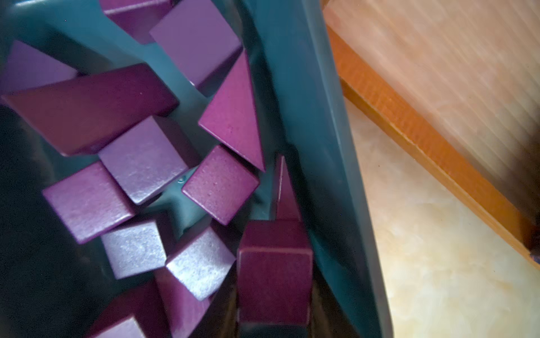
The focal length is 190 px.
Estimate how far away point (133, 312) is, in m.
0.103
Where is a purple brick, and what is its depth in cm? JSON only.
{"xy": [79, 111], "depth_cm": 8.3}
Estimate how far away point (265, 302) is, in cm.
7.5
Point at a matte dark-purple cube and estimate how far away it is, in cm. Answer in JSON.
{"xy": [89, 201], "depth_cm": 9.2}
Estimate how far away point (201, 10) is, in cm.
8.7
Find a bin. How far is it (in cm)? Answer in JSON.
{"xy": [59, 284], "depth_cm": 10.3}
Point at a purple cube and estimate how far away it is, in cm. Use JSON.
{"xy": [152, 154], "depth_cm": 9.2}
